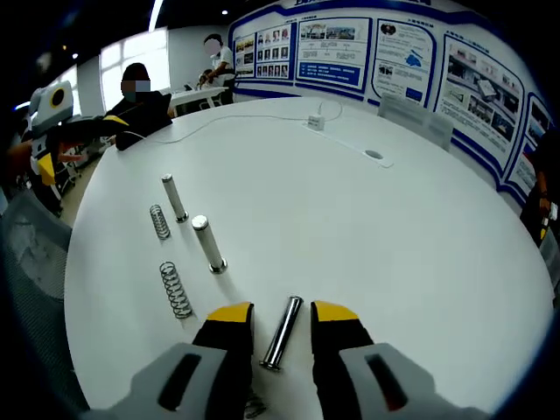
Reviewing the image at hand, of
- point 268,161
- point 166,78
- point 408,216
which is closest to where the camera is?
point 408,216

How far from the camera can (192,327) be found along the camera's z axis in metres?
0.11

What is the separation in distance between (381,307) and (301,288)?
0.238 feet

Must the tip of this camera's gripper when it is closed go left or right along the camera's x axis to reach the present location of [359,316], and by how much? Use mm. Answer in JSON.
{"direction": "right", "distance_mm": 57}

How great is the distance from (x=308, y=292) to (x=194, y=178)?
0.22 metres

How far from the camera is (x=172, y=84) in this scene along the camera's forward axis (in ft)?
9.06

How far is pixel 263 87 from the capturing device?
9.308ft

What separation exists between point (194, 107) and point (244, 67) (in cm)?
206.3

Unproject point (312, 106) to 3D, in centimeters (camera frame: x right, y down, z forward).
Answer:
(13.0, -48.3, 70.1)

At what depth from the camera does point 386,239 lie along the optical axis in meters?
0.18

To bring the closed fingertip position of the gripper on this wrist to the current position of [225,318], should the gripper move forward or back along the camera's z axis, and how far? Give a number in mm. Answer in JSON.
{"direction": "back", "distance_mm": 43}

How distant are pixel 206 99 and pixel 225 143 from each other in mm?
2078

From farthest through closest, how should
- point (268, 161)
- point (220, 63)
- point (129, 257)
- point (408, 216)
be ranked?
point (220, 63), point (268, 161), point (408, 216), point (129, 257)

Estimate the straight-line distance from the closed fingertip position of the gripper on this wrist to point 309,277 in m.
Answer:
0.03

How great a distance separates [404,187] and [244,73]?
419.2 centimetres

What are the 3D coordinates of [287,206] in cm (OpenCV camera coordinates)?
(0.5, -1.2, 21.3)

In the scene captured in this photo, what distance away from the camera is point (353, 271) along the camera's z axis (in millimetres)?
154

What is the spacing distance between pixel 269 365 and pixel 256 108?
0.72 m

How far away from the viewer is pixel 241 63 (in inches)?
113.52

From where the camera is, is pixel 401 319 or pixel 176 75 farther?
pixel 176 75

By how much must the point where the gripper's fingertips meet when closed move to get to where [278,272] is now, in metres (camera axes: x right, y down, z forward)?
(-0.008, -0.014, 0.026)

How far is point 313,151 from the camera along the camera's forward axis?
1.074ft

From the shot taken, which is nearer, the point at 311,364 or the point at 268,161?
the point at 311,364

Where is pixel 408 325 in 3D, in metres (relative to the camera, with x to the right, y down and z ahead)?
(0.108, 0.095, 0.111)

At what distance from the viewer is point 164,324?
10.7 centimetres

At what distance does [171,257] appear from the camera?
154 millimetres
